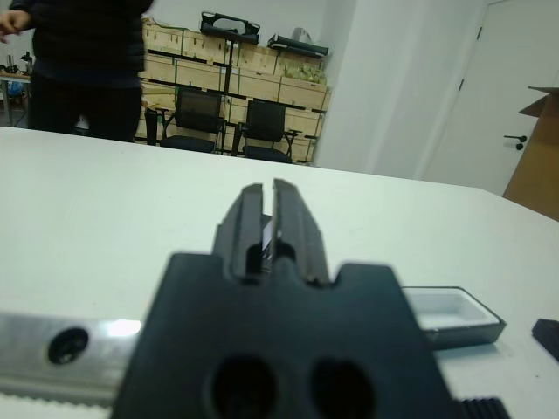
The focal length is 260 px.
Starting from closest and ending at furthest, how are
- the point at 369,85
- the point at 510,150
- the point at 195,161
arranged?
the point at 195,161 → the point at 510,150 → the point at 369,85

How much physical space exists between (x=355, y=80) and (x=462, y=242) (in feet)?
5.367

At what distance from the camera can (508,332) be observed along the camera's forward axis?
0.580 feet

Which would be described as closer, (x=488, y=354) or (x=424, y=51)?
(x=488, y=354)

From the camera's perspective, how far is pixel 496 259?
0.276 meters

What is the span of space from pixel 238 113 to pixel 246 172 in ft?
4.086

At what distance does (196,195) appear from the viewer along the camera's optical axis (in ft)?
1.019

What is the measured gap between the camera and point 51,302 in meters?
0.143

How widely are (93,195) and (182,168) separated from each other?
151mm

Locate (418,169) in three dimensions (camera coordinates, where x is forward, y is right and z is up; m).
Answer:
(1.860, 1.115, 0.297)

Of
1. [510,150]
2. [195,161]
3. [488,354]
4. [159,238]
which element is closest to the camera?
[488,354]

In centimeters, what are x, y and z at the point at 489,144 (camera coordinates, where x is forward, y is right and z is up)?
(129.8, 114.8, 33.9)

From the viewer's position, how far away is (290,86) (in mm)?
1595

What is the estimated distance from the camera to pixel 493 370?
0.146 metres

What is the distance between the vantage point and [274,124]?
153.9 cm

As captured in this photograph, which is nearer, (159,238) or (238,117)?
(159,238)

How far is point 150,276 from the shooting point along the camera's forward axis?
0.173 metres

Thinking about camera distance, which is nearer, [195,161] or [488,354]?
[488,354]

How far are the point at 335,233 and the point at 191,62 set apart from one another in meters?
1.514

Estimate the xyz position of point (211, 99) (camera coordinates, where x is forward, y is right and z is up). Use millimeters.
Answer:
(1411, -288, 608)

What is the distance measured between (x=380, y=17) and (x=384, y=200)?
5.502ft

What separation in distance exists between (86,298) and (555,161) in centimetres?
136.4

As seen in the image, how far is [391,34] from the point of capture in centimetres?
155.0
